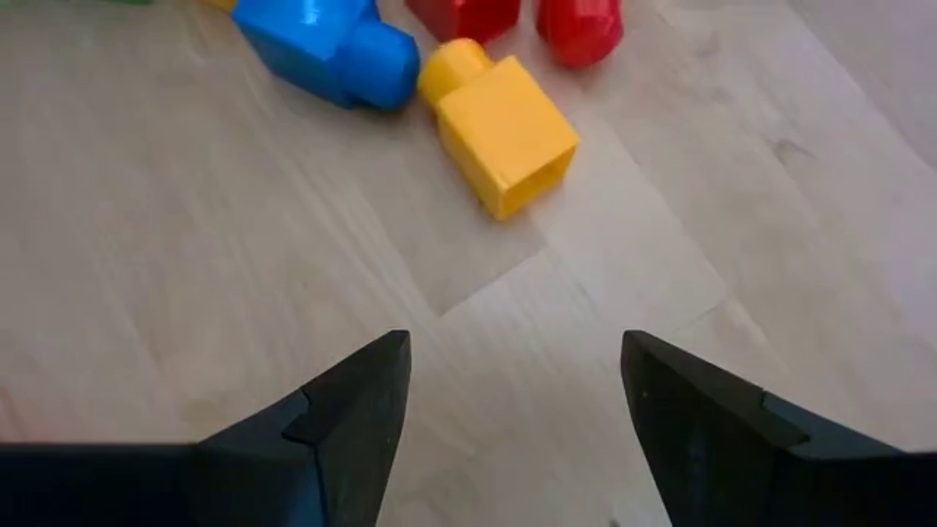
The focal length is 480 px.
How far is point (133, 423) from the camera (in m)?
0.161
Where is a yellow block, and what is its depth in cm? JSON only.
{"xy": [508, 136], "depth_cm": 14.9}
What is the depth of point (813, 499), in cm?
5.3
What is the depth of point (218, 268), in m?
0.172
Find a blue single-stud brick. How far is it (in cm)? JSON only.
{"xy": [324, 41], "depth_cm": 15.6}
